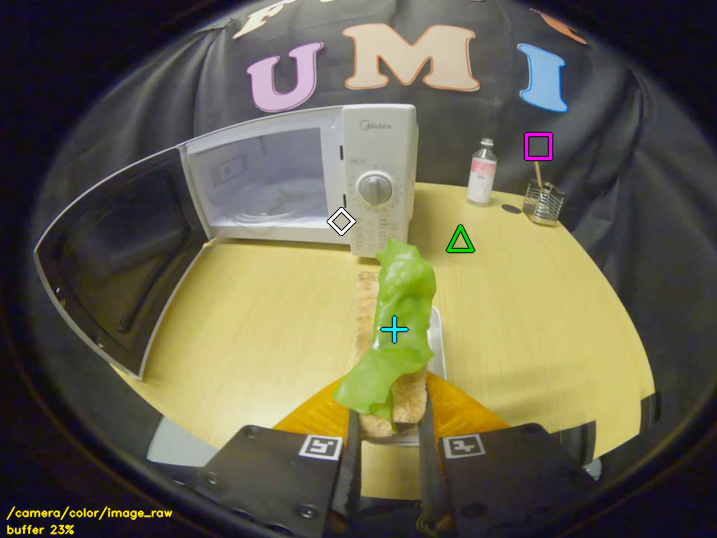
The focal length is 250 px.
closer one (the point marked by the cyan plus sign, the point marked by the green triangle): The point marked by the cyan plus sign.
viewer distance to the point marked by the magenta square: 44.5 cm.
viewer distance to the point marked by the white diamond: 36.9 cm.
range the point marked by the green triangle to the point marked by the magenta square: 45.4 cm.
